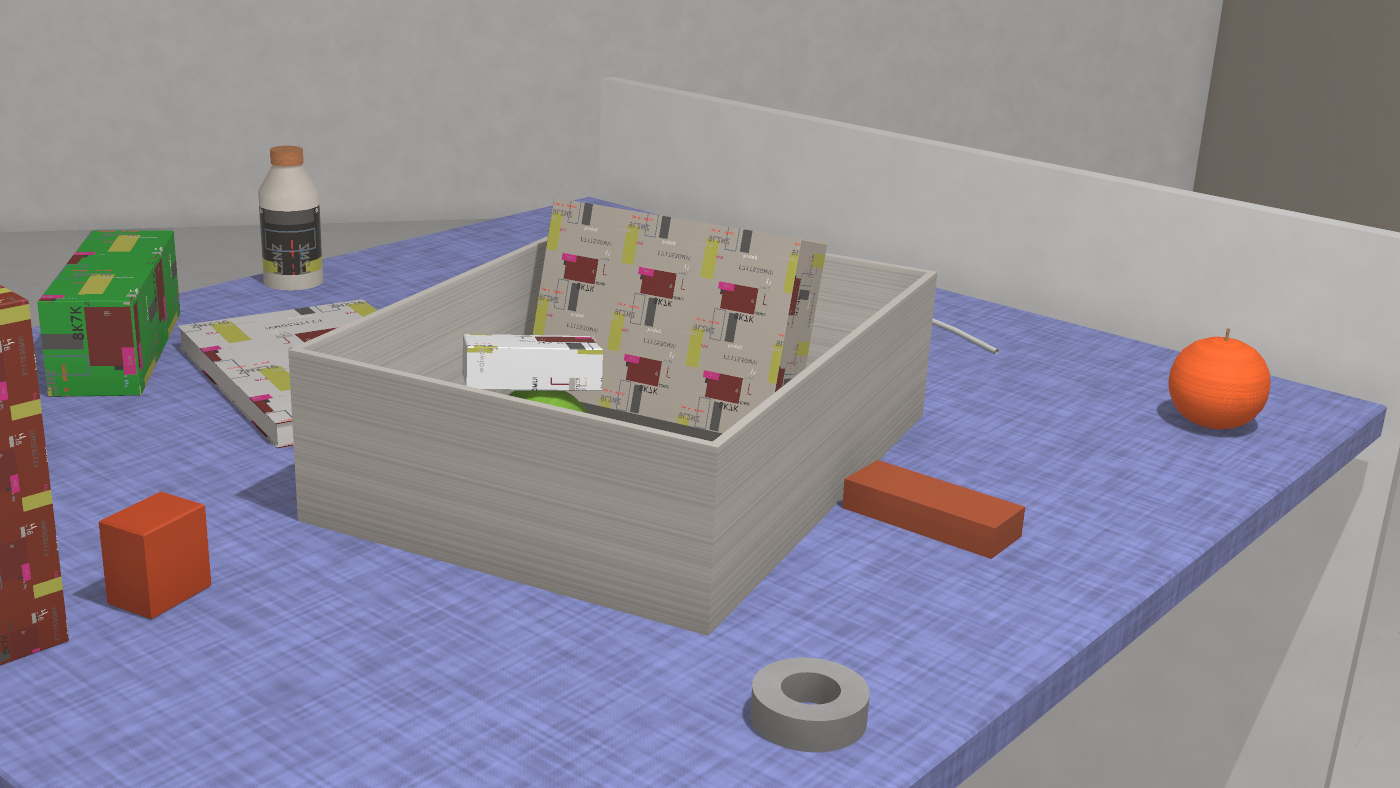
How long is the block at <934, 508> please (mm)? Just the number.
=> 125
